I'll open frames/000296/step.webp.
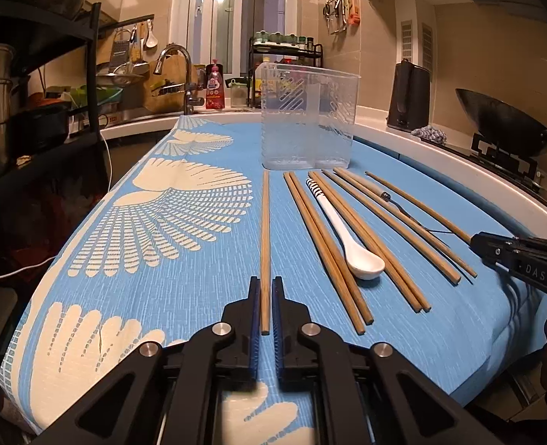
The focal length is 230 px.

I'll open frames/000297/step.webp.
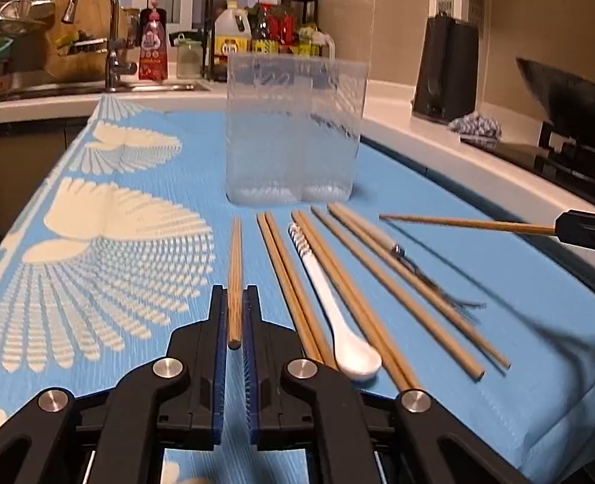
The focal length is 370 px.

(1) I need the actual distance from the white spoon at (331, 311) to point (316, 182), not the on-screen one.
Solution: ~20.1 cm.
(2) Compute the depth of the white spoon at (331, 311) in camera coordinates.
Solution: ~23.3 cm.
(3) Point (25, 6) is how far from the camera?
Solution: ~81.6 cm.
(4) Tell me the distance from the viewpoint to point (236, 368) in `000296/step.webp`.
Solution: ~6.5 cm.
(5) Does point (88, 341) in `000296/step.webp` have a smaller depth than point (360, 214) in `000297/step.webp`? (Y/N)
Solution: Y.
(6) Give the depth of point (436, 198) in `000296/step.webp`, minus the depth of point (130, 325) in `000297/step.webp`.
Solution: 8.0 cm.
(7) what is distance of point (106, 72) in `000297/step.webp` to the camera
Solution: ~99.5 cm.
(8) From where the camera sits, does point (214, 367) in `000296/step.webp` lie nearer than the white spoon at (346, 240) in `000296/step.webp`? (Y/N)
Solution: Y.
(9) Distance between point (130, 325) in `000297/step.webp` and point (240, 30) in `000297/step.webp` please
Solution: ~116.7 cm.
